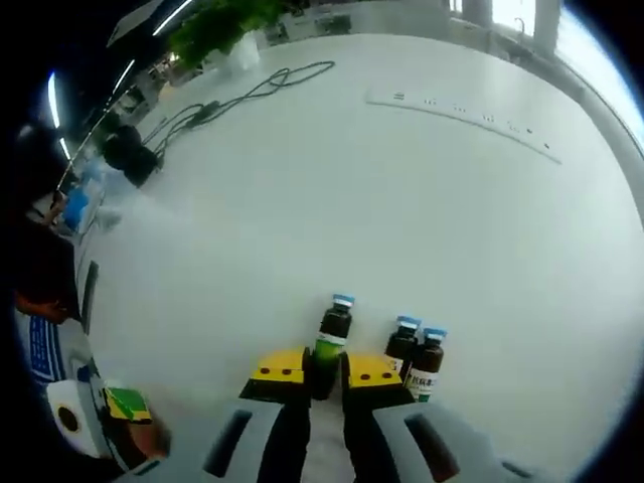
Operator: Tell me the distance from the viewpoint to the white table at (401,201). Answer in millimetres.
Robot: 159 mm
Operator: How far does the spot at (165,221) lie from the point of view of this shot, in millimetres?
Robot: 213 mm
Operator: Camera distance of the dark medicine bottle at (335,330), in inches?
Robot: 4.1 in
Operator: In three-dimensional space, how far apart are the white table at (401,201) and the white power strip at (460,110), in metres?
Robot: 0.183 m
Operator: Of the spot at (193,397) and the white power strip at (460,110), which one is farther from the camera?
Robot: the white power strip at (460,110)
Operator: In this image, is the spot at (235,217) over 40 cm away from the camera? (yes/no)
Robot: no
